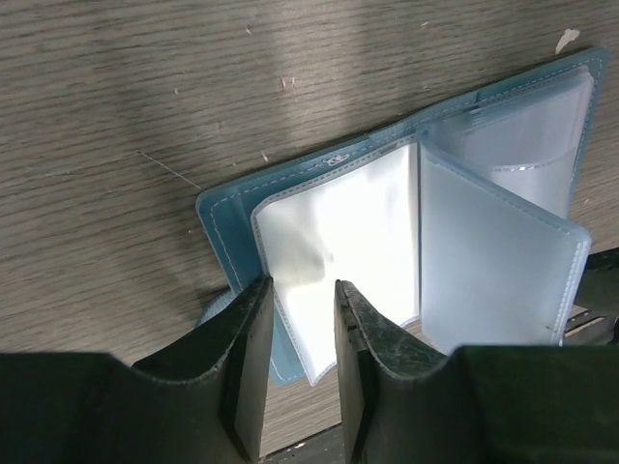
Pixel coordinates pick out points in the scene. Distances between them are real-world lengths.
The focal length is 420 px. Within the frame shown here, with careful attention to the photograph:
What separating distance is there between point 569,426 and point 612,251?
0.129m

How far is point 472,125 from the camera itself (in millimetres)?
138

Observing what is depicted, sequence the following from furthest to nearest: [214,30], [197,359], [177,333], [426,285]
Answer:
[426,285]
[177,333]
[214,30]
[197,359]

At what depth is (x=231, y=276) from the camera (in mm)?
143

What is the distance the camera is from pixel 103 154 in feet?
0.352

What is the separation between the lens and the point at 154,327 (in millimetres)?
145

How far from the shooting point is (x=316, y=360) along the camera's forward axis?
17.8cm

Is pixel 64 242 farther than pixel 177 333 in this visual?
No

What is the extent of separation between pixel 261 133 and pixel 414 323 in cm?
13.0

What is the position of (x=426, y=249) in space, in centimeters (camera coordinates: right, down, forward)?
(4.5, 0.7, 16.2)

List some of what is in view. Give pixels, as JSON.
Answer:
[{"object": "flat clear sleeve", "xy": [344, 222]}]

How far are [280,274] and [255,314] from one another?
0.041 m

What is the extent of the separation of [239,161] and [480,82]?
8.7 cm

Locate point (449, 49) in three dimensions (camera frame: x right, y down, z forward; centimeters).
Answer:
(4.4, -5.7, 13.1)

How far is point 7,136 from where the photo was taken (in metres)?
0.097

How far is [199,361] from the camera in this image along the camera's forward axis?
7.5 centimetres

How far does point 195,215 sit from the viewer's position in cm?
12.8

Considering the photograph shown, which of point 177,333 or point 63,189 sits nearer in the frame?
point 63,189
